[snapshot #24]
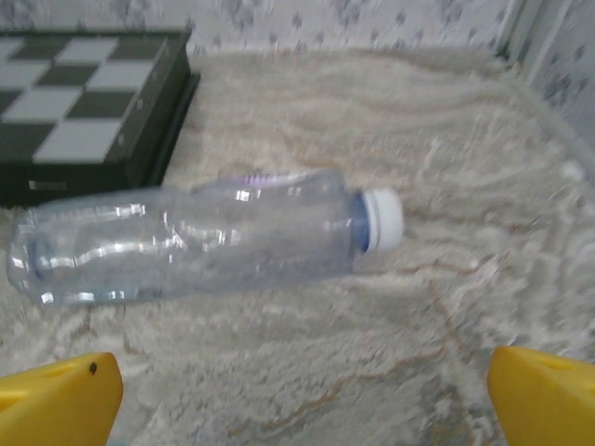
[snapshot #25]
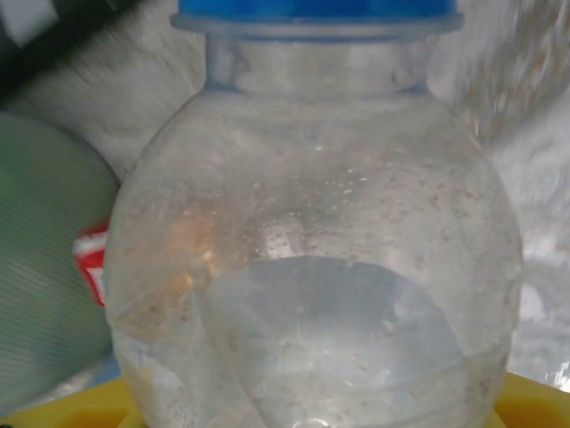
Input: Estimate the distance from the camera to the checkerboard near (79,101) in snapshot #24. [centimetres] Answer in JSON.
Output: {"value_cm": 25.8}
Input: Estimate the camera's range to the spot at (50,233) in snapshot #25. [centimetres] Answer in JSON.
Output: {"value_cm": 23.9}
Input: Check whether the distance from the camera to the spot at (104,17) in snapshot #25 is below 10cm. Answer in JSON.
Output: {"value": false}
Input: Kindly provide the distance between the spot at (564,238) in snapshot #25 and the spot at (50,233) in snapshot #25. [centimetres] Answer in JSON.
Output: {"value_cm": 28.4}
